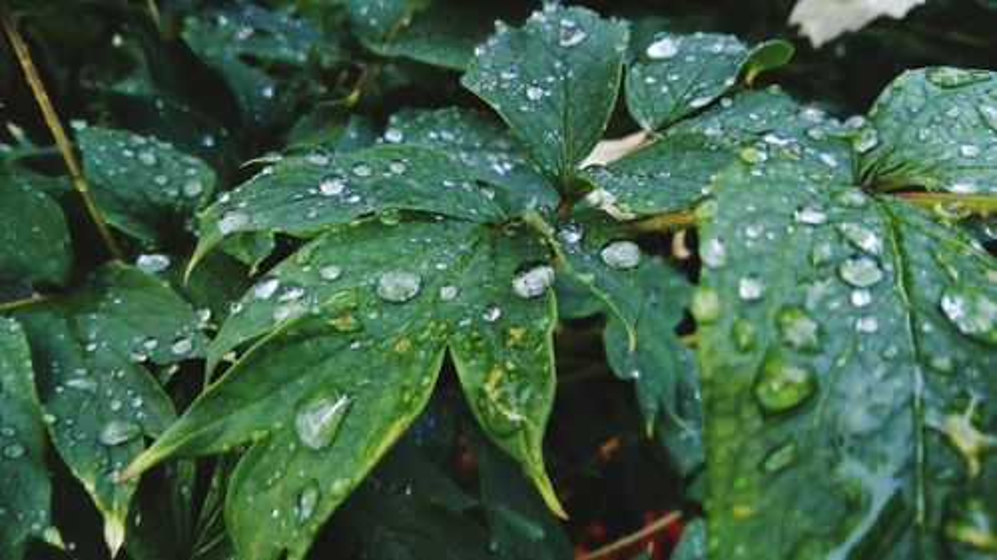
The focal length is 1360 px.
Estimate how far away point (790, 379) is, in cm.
19.9
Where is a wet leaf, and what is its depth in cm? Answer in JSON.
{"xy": [108, 375], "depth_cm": 27.4}
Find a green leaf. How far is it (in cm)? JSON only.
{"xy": [345, 194], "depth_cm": 24.9}
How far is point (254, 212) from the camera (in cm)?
24.4
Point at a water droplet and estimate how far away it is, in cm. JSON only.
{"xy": [782, 383], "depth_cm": 19.9}
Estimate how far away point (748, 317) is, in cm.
20.1
